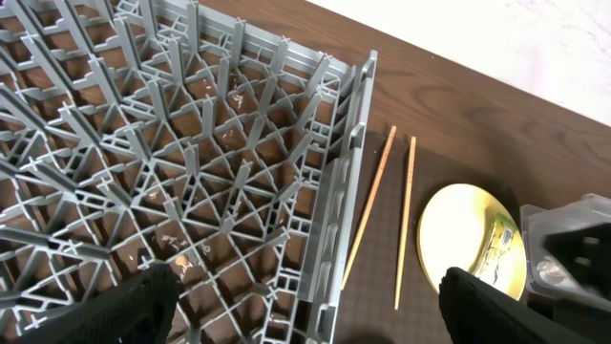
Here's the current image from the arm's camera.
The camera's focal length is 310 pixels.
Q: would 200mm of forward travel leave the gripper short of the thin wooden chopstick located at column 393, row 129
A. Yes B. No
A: A. Yes
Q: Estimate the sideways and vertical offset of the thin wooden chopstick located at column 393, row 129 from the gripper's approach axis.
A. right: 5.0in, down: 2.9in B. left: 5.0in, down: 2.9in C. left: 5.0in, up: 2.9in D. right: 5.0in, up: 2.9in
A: A. right: 5.0in, down: 2.9in
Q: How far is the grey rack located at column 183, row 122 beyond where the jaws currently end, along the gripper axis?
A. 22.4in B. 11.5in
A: B. 11.5in
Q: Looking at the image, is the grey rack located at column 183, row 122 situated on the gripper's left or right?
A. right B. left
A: B. left
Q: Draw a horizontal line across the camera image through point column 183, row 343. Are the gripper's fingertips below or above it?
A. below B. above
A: B. above
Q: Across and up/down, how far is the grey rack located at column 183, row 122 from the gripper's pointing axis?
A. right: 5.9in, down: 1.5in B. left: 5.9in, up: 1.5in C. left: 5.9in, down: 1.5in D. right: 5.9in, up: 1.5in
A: C. left: 5.9in, down: 1.5in
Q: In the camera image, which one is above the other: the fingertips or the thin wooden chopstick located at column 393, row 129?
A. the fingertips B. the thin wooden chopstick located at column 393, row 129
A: B. the thin wooden chopstick located at column 393, row 129
